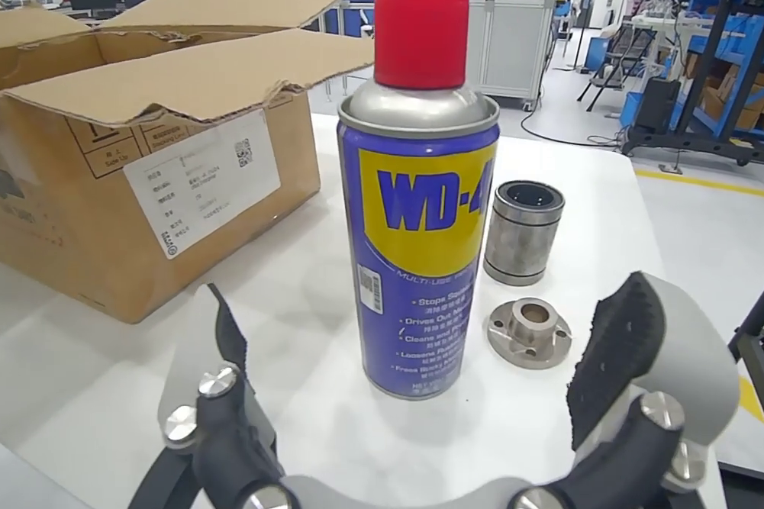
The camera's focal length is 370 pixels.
The glossy printed metal can seen at [416, 243] and the smooth red plastic cap seen at [423, 38]: distance?
1) 0.128 m
2) 0.071 m
3) 0.022 m
4) 0.040 m
-> 2) 0.071 m
Which is at a greater distance from the camera, the glossy printed metal can or the polished steel sleeve?
1) the glossy printed metal can
2) the polished steel sleeve
-> 2) the polished steel sleeve
To pick up the duller metal flange, how wide is it across?
1) 0.089 m
2) 0.170 m
3) 0.046 m
-> 3) 0.046 m
